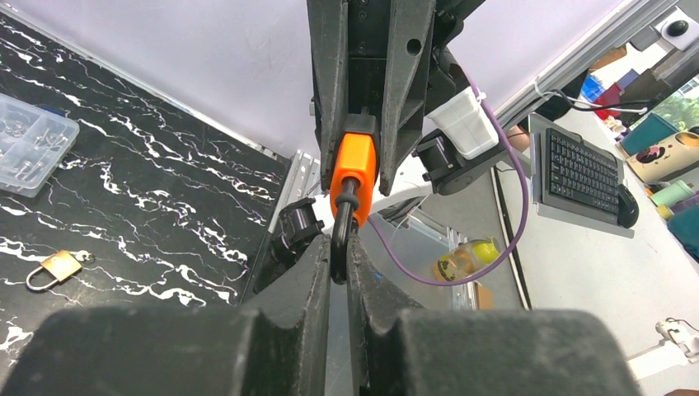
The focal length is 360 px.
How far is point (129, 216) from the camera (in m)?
0.576
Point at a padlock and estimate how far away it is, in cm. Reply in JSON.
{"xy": [62, 264], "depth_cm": 48.0}
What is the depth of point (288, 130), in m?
0.832
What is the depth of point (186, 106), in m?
0.772
